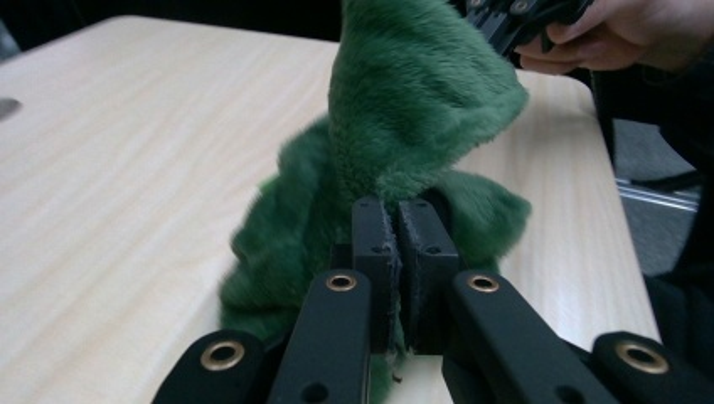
Find a plush toy. Give the pixel, then the depth in mm. (404, 108), 119 mm
